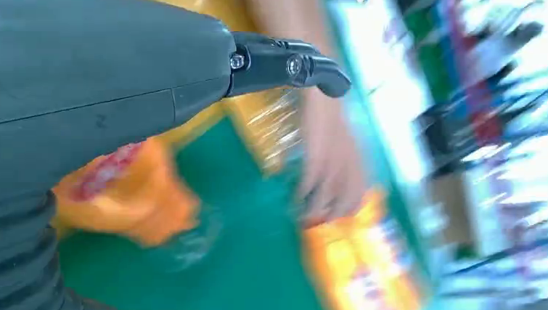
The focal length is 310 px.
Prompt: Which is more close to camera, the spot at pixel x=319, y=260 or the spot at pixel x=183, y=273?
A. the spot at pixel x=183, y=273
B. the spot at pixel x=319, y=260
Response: A

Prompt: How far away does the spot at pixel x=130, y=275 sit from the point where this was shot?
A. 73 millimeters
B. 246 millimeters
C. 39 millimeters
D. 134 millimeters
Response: B

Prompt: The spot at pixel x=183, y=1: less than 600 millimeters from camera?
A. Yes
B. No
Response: A

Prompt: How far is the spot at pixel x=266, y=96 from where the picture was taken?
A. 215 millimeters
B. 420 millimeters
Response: B

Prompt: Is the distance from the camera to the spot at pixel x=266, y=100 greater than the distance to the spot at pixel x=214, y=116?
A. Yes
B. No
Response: A

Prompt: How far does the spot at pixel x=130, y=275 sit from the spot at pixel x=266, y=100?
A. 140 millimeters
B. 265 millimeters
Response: B

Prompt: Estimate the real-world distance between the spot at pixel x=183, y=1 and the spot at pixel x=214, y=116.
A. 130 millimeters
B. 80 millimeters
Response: A

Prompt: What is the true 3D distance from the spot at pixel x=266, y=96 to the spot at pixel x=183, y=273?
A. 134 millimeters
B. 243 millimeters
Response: B

